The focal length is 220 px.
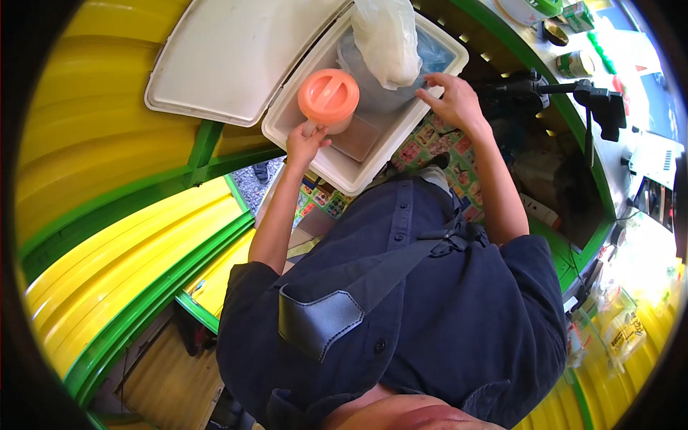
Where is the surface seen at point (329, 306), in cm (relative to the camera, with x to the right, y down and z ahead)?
(-2.3, 9.2, 19.2)

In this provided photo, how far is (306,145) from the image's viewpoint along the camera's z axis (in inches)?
17.87

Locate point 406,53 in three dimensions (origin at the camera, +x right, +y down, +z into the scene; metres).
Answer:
(0.106, -0.307, 0.352)

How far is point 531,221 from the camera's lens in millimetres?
869

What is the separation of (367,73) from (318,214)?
99.0cm

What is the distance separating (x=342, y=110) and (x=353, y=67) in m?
0.13

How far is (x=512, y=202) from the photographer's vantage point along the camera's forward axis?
0.30 meters

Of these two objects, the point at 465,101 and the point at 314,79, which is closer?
the point at 465,101

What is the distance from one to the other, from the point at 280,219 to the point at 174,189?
1.355 ft

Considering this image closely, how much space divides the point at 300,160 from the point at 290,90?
0.20 m

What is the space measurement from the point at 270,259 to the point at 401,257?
0.929ft

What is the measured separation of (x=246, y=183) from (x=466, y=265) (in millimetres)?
1725

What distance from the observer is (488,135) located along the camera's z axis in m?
0.31

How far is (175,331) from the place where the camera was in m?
1.58

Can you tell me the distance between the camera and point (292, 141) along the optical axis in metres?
0.46

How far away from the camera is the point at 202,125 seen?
0.45 m

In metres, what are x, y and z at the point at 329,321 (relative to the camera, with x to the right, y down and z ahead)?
(-0.022, 0.103, 0.181)

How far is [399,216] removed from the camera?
33.0cm

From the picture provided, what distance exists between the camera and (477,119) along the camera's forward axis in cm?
30.7
